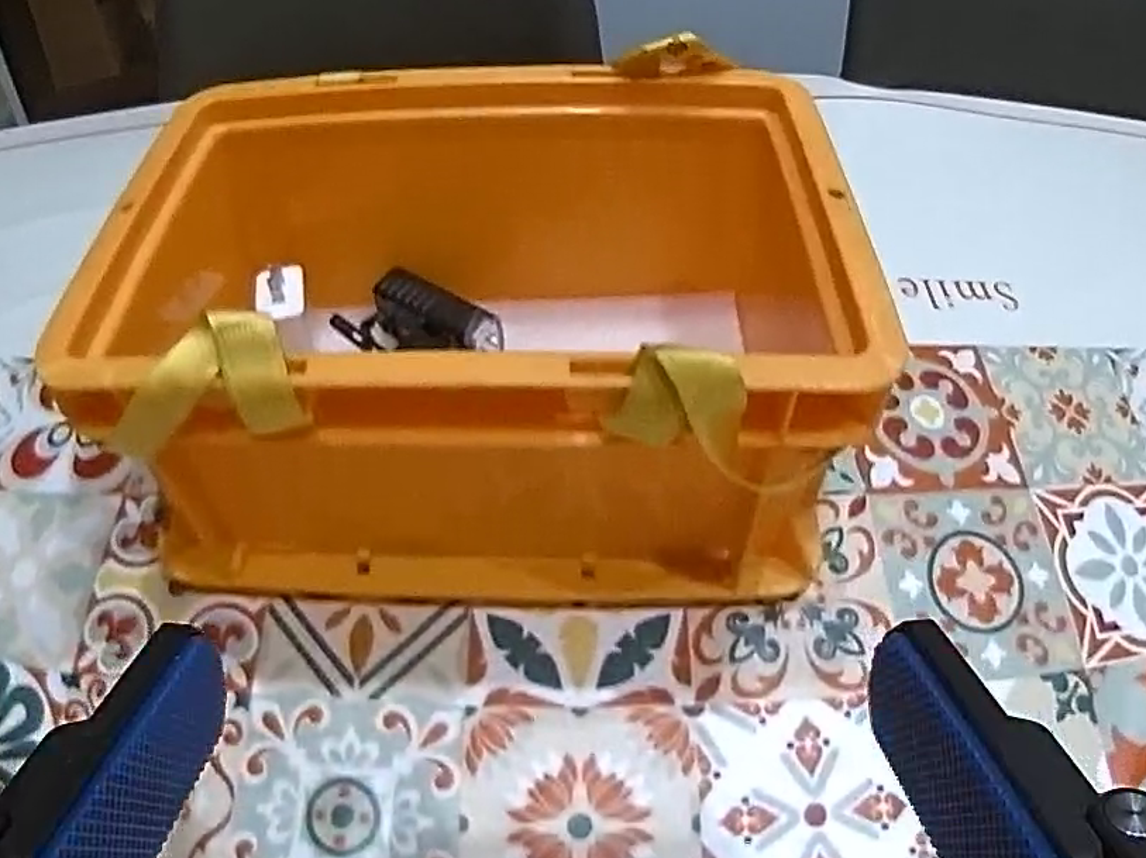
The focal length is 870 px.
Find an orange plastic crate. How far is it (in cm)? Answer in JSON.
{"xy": [443, 478], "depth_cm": 31.0}
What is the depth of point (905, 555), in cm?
37.3
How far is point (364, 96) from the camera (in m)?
0.38
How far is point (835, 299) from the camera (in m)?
0.29
